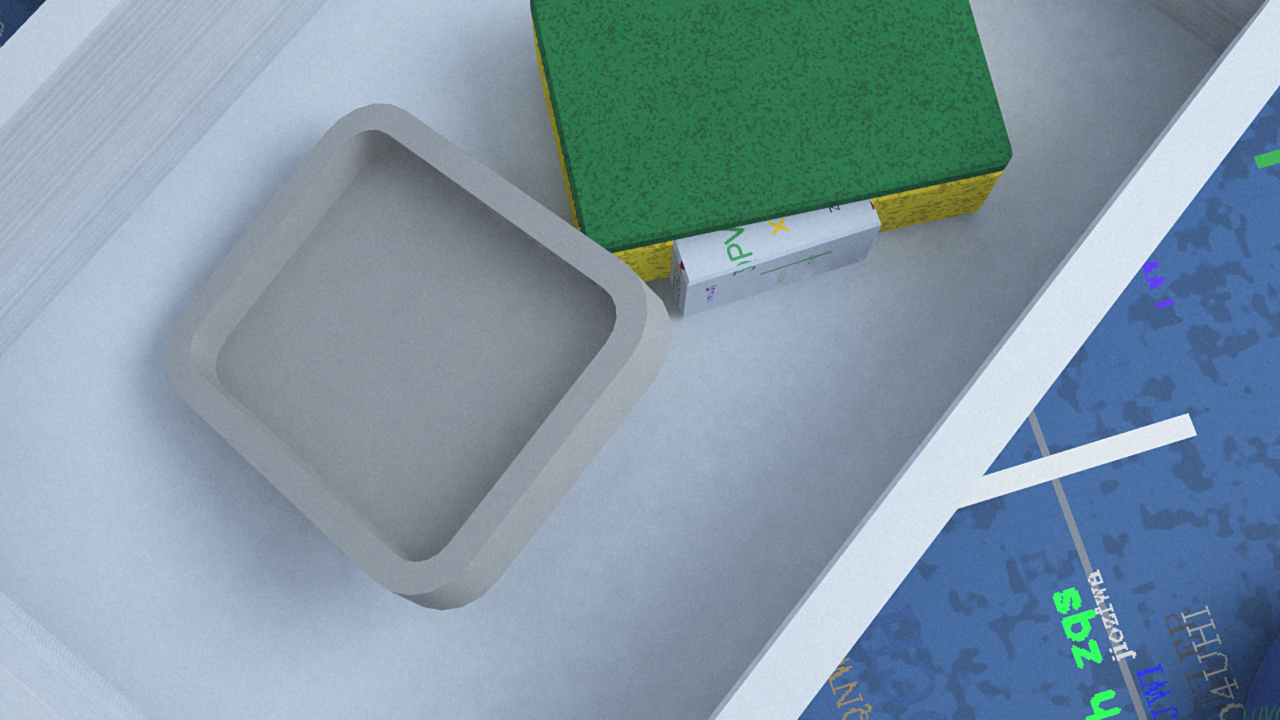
**distance camera the surface at (1002, 183)
(in m)**
0.411 metres

**I'd like the distance from the camera to the tray near (417, 354). (in m)**
0.371 metres

**Work out how far the surface at (893, 269) is from the camera's viewpoint. (in m)**
0.405 metres

**Which lies at the greater depth: the surface at (117, 290) or the surface at (1220, 155)?**
The surface at (117, 290)

**What is the depth value of the surface at (106, 718), in m?**
0.343 metres

